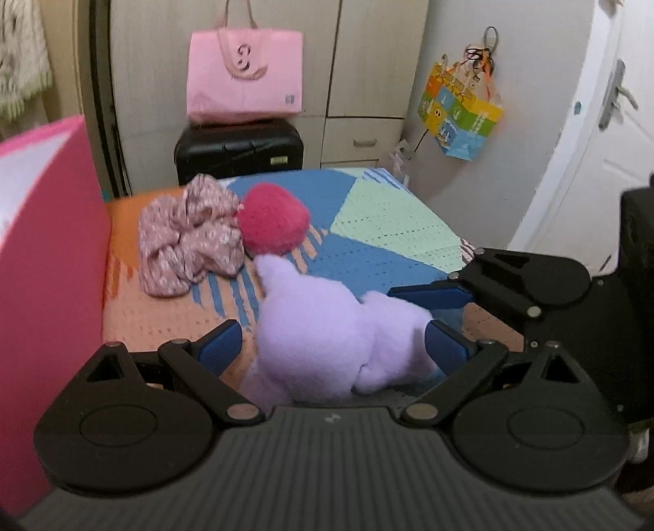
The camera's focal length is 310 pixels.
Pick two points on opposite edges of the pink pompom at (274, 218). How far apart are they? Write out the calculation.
Physical size ≈ 5.4 cm
Edge pixels: (238, 219), (309, 218)
Size in pixels = √((309 − 238)² + (219 − 218)²) = 71 px
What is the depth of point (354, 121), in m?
1.03
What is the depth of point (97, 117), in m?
0.50
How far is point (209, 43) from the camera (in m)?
0.62
